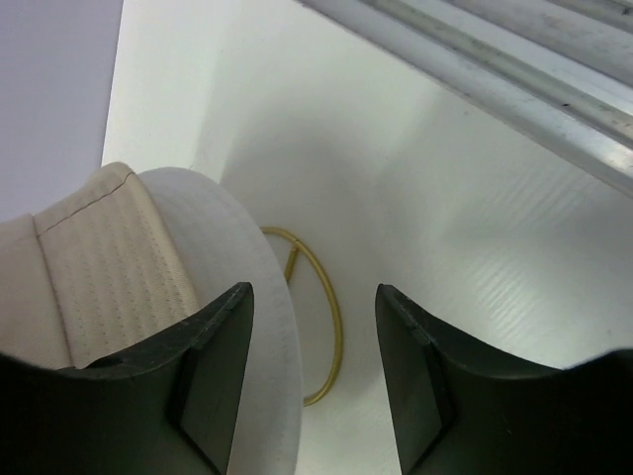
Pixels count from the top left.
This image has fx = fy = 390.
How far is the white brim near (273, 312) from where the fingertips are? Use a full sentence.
The Euclidean distance from the gripper fingertips to the white brim near (273, 312) is 0.038m.

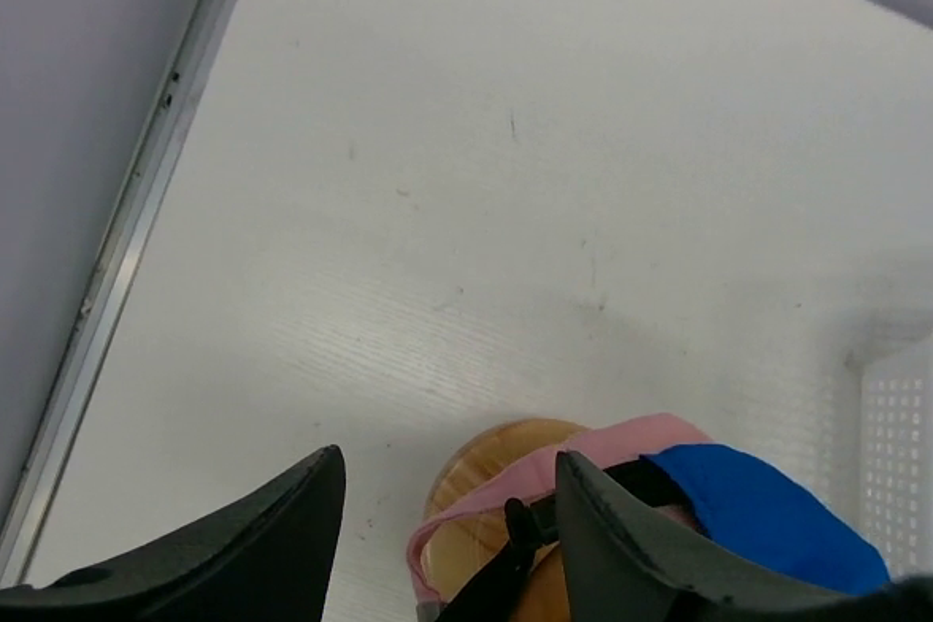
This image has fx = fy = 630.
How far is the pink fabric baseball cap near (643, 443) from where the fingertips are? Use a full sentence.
The Euclidean distance from the gripper fingertips to the pink fabric baseball cap near (643, 443) is 0.095m.

